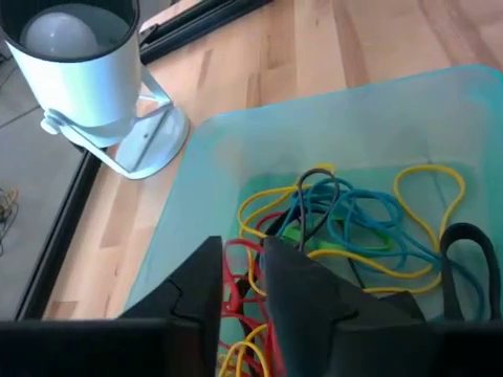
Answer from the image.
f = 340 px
axial distance tip to the shallow translucent green plastic bin @ (x=430, y=118): 10.3 cm
the shallow translucent green plastic bin @ (x=430, y=118) side-to-side offset: 11.7 cm to the right
